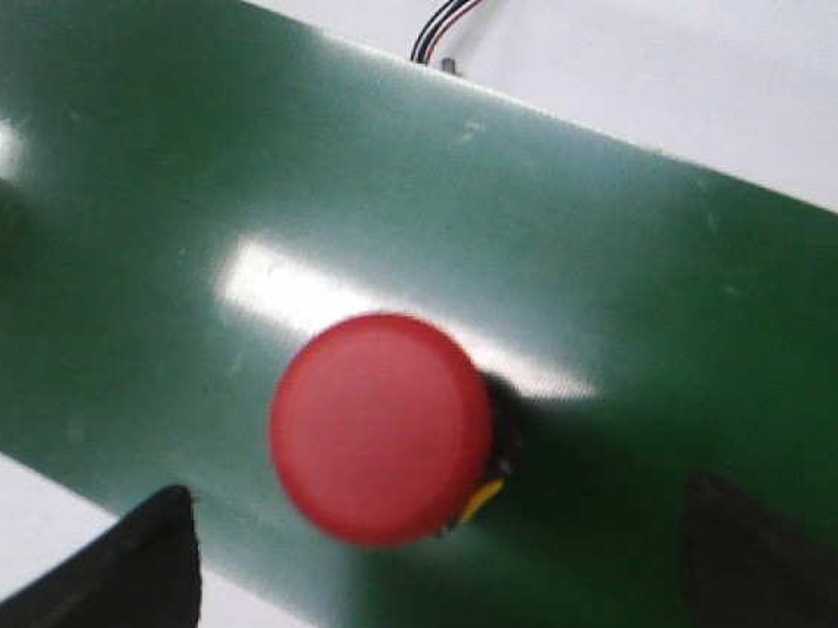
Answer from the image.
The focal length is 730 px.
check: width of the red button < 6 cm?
Yes
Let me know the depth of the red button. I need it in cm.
Roughly 10.7 cm
